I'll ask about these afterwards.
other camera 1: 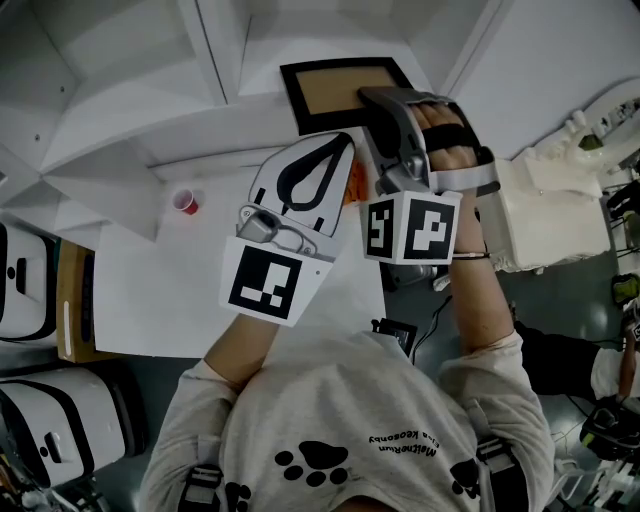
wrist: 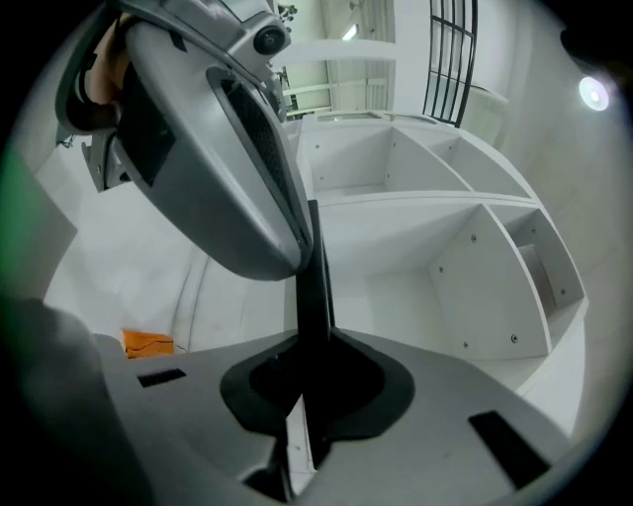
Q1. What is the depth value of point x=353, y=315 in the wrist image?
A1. 37.4 cm

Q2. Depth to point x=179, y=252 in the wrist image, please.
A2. 51.2 cm

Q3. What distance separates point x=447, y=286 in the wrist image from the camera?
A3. 31.4 cm

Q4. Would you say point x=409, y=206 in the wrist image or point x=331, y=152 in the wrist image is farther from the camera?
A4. point x=331, y=152 in the wrist image

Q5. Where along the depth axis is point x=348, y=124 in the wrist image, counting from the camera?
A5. 44.7 cm

